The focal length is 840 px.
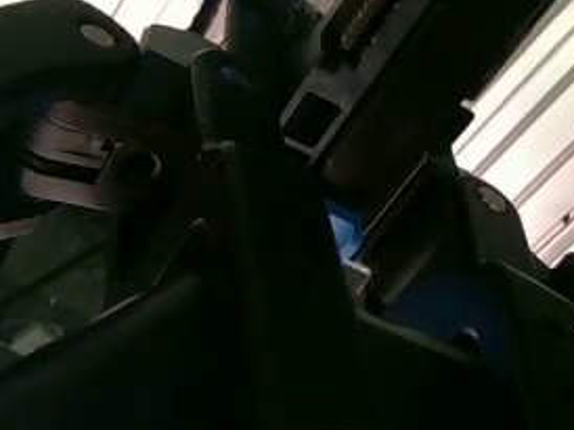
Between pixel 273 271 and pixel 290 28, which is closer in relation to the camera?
pixel 273 271

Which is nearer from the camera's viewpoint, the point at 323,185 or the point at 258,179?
the point at 258,179

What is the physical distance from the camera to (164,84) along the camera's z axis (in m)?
0.11

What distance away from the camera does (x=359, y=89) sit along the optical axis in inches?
4.76

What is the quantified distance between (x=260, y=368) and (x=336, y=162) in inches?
2.35

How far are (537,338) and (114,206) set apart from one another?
0.05 metres

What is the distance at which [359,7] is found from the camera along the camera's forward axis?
0.390 ft

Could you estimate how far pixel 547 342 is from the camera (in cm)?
9.5

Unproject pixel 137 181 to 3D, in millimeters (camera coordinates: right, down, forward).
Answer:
(-20, -5, 110)

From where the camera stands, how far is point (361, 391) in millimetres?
75

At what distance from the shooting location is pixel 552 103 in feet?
1.75

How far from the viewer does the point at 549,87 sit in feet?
1.73

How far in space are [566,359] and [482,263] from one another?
20 millimetres

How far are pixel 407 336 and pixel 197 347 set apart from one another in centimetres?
2.5

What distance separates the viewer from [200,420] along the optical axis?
0.07m

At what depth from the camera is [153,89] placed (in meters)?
0.11

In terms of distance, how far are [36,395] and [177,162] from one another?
4.9cm

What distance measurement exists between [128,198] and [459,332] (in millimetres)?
46

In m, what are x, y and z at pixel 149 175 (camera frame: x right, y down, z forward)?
(-0.018, -0.005, 0.111)

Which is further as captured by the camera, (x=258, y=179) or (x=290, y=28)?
(x=290, y=28)

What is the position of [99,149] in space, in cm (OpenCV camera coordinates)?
(-2.4, -0.8, 10.6)
